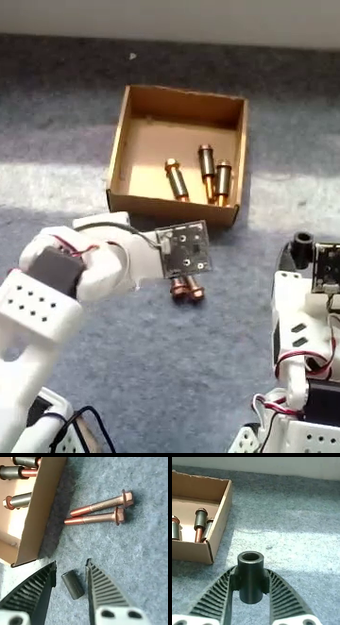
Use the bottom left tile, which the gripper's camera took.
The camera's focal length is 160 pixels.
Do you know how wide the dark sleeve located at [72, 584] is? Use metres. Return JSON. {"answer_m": 0.018}
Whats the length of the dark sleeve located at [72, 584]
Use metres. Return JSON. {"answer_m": 0.035}
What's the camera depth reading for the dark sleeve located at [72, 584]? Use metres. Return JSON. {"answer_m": 0.199}
